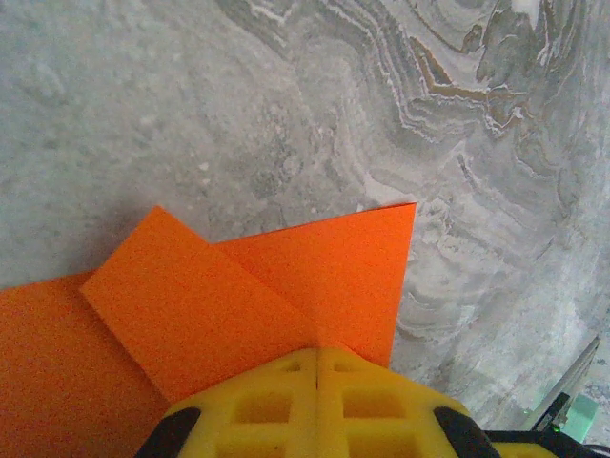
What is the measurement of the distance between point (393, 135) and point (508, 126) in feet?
0.22

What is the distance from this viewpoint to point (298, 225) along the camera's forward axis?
0.08 metres

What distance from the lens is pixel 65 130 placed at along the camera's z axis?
1.78 inches

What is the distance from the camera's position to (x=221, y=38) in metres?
0.06

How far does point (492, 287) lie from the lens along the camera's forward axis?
0.17 metres

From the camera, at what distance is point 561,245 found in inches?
9.41

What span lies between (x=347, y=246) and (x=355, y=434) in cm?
4.0

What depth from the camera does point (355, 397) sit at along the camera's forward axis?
7.1 centimetres

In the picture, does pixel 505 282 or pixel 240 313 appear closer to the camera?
pixel 240 313

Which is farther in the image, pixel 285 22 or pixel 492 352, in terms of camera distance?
pixel 492 352

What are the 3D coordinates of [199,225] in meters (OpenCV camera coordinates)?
(-0.018, -0.001, 0.062)

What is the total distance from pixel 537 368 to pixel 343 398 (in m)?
0.32

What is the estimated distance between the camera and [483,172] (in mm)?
128

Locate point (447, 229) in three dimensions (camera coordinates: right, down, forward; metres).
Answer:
(0.045, 0.000, 0.122)

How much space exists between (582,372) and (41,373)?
770 millimetres

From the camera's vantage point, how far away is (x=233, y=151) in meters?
0.06

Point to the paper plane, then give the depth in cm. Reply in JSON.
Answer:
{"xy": [315, 259], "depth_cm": 8.0}

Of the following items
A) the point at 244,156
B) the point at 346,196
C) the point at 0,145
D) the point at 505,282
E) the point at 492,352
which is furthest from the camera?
the point at 492,352
